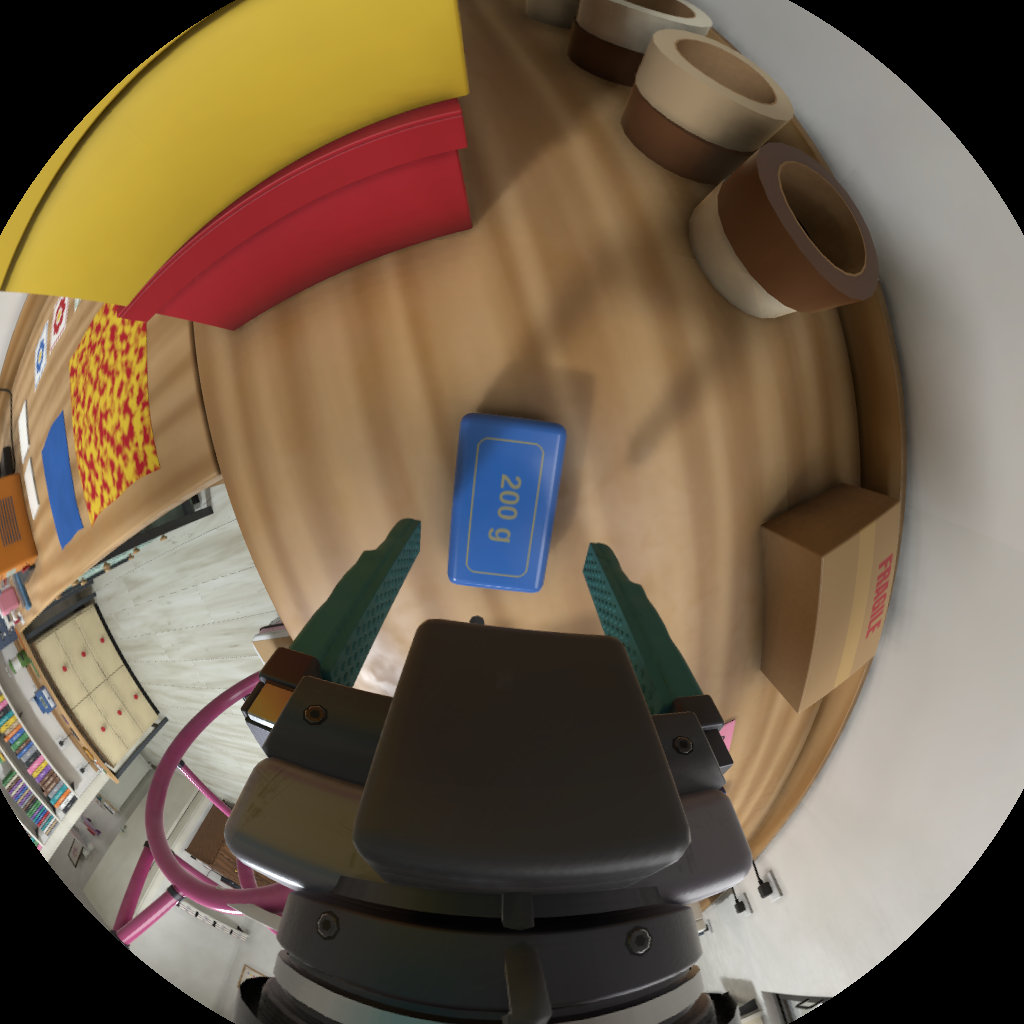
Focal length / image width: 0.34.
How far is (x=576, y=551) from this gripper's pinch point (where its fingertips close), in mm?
73

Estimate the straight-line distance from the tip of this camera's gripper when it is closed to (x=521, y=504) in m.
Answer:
0.025

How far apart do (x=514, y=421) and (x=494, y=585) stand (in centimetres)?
8.8

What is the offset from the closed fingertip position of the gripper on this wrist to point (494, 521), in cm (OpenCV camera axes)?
(-0.5, -1.2, 1.3)

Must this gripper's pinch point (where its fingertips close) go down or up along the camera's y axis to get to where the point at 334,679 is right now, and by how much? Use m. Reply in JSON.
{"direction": "down", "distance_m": 0.024}

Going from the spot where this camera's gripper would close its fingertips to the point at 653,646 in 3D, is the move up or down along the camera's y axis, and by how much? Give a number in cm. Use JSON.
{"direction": "down", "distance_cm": 2.4}

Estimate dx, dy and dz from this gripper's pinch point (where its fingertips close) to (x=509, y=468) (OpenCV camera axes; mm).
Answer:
(3, -39, 6)

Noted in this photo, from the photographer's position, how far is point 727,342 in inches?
7.41

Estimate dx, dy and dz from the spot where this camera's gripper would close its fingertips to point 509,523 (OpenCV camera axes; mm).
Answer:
(3, -11, 13)

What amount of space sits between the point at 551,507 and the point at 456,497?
0.049 m

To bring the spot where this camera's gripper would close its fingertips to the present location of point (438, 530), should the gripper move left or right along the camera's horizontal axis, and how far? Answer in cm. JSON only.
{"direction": "left", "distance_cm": 4.3}

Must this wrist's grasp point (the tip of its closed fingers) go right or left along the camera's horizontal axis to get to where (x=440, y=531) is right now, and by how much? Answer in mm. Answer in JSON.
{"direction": "left", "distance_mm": 42}

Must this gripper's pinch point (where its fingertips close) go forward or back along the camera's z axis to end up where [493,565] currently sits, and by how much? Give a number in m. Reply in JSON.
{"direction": "forward", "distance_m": 0.019}

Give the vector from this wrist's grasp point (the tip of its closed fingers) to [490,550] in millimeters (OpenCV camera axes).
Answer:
(-8, 3, 17)

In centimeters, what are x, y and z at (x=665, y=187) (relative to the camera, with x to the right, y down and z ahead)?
(11.0, -23.3, 15.7)

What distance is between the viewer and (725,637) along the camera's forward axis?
246mm

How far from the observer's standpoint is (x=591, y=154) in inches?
5.96

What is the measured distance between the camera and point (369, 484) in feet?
0.693

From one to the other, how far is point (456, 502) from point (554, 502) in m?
0.051

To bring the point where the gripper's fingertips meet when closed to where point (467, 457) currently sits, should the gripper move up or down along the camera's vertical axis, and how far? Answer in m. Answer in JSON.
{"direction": "up", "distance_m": 0.044}
